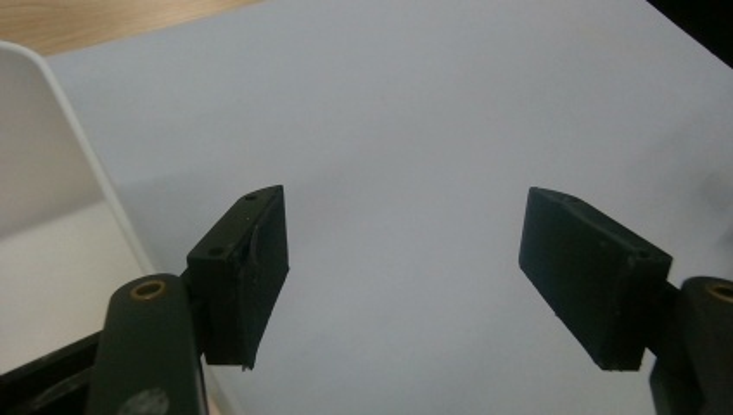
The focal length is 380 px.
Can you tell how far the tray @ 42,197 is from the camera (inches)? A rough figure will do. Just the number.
7
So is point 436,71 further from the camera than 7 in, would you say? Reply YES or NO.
YES
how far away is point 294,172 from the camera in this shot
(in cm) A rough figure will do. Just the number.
25
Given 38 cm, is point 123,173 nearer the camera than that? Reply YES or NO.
YES
